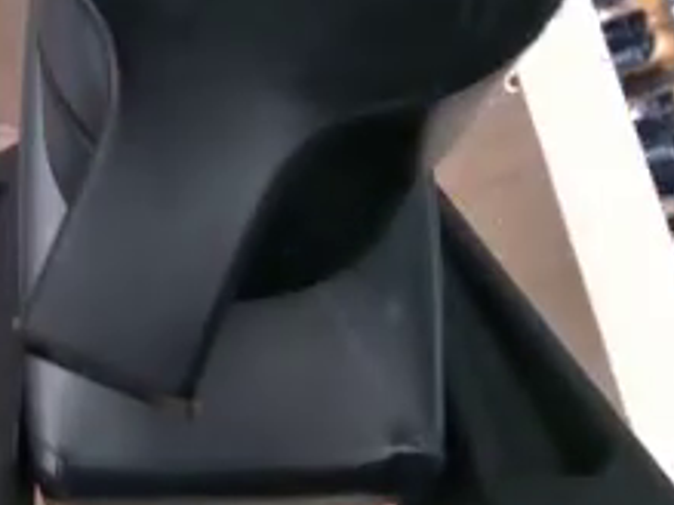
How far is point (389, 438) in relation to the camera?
0.08m

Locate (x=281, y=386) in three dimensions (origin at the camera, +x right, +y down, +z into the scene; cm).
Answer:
(-0.5, 1.1, 8.2)

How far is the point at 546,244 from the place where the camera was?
0.32 meters

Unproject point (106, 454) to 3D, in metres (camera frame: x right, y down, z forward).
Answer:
(-0.018, 0.016, 0.078)

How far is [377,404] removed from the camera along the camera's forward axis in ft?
0.27

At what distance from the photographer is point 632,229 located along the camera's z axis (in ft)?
0.95

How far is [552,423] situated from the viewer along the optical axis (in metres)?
0.09

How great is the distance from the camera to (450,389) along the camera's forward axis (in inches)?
3.66

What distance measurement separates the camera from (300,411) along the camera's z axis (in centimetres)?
8.2

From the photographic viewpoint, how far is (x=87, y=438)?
0.255 feet

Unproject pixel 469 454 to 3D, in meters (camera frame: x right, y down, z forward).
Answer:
(0.011, 0.017, 0.088)

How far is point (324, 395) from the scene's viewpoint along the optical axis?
8.3 centimetres
